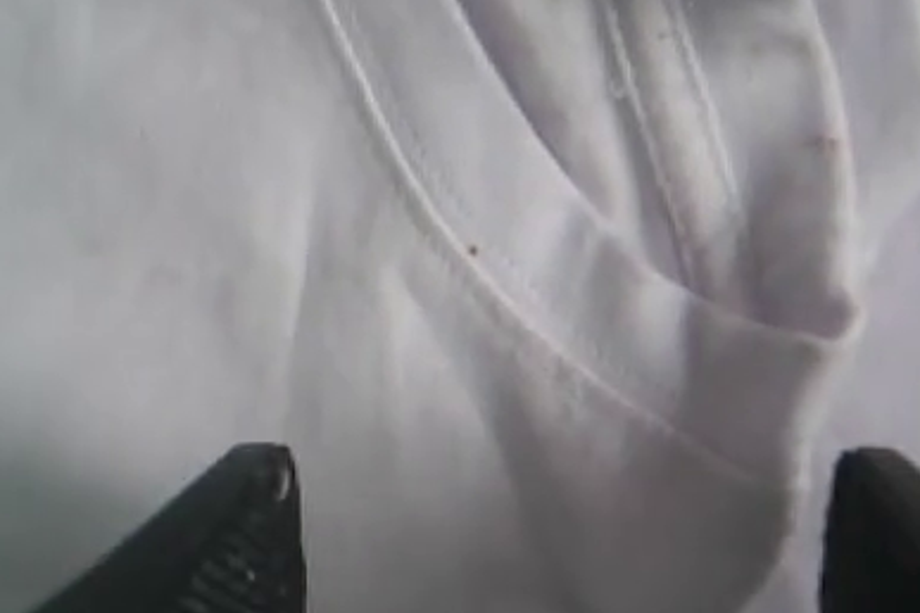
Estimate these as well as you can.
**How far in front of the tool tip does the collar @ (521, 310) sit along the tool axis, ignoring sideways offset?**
About 1.7 in along the axis.

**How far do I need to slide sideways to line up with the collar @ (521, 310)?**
Probably 0.2 in left.

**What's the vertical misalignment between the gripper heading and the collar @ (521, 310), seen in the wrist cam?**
I'd say 0.1 in up.

